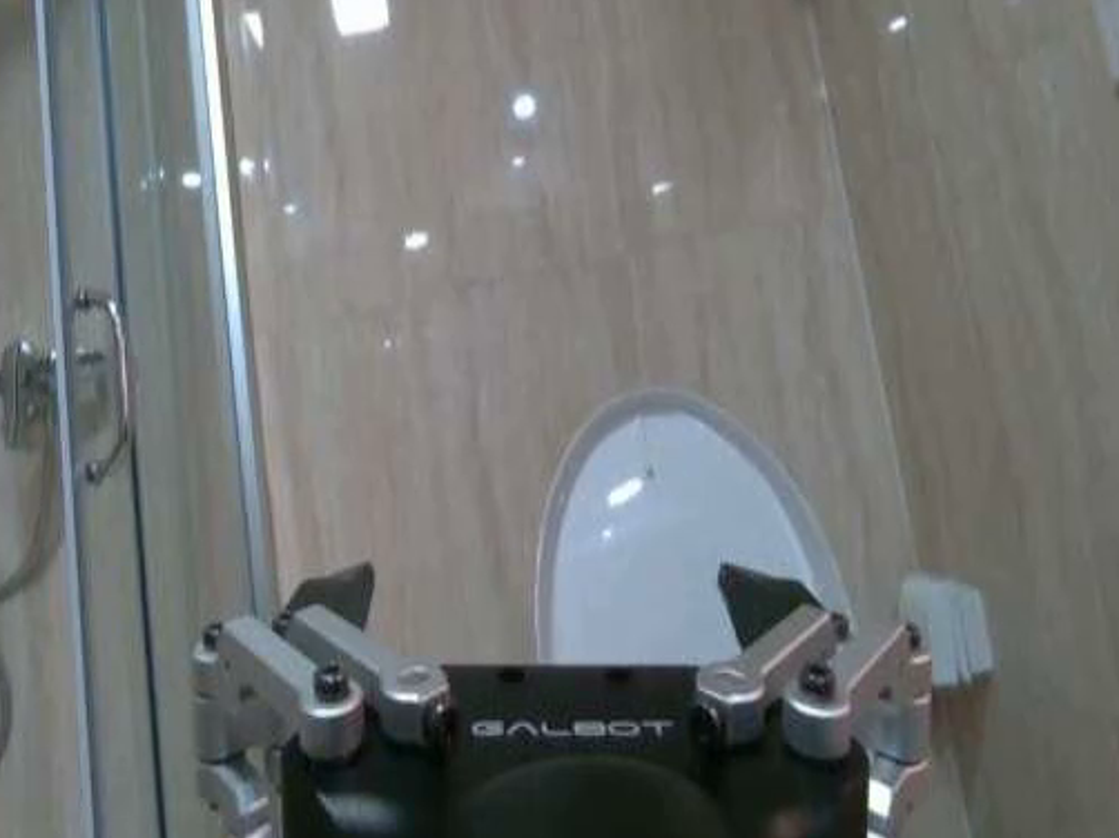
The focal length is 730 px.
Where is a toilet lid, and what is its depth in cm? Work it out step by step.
Pixel: (665, 491)
Edge pixels: (545, 527), (819, 527)
Size in the image = 819 − 545 = 274 px
True size ≈ 34.8 cm
Distance from the camera = focal length × true size / size in the image = 730 × 34.8 / 274 = 92.7 cm
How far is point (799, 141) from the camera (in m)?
1.31
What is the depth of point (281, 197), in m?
1.26
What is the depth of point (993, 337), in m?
0.98
